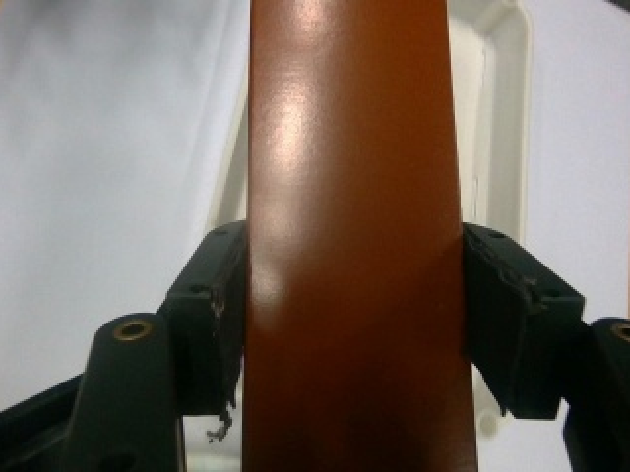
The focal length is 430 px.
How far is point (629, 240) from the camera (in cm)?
37.1
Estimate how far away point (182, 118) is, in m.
0.271
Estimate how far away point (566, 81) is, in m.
0.382
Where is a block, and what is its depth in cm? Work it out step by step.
Pixel: (351, 236)
Edges: (251, 236), (459, 236)
Span in pixels = 459 - 251 = 208 px
Real span ≈ 4.2 cm
Depth = focal length · real span / span in pixels = 430 · 4.2 / 208 = 8.7 cm
